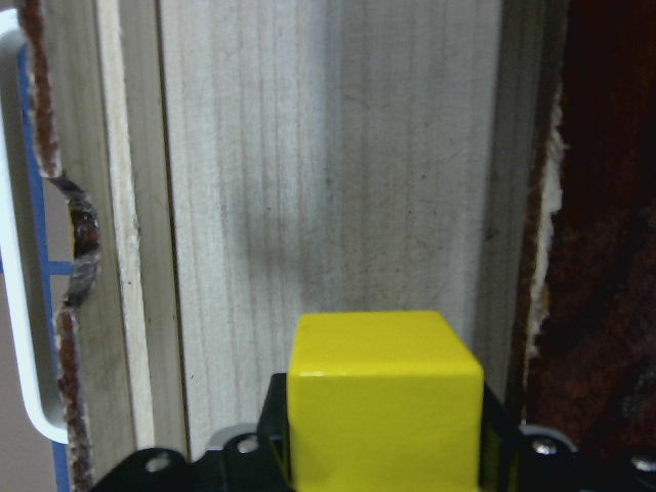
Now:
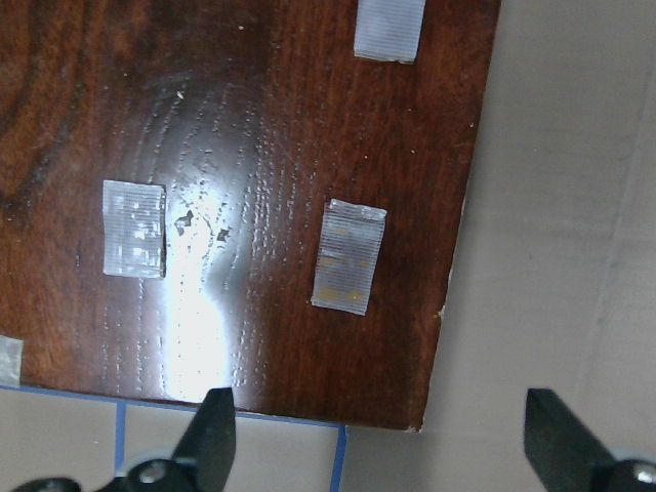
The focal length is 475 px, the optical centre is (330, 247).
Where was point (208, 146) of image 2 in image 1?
out of view
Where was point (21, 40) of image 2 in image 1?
[626, 183]
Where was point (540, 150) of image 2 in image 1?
out of view
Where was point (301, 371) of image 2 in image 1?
out of view
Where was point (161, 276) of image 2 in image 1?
out of view
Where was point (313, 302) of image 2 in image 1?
out of view
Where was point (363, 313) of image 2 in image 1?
out of view
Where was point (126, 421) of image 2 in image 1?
out of view
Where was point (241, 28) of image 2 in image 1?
out of view
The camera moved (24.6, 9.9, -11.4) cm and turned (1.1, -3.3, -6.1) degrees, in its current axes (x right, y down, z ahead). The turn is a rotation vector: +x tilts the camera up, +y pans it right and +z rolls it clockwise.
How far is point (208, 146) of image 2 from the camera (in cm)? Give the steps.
Same point in image 1: out of view, so can't triangulate
Depth ≈ 24.8 cm
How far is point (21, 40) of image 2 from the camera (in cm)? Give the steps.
Same point in image 1: (626, 183)
Lens distortion: small
Without the rotation = (626, 183) rotated by (-1.1, 3.3, 6.1) degrees = (670, 224)
Disparity in x = 670 - 21 = 649 px
Pixels from centre = 670 - 330 = 340 px
Depth = (focal length * move right - pixels from centre * move ahead) / disparity = (475 * 24.6 - 340 * (-11.4)) / 649 = (11685 - (-3876)) / 649 = 15561 / 649 = 24.0 cm
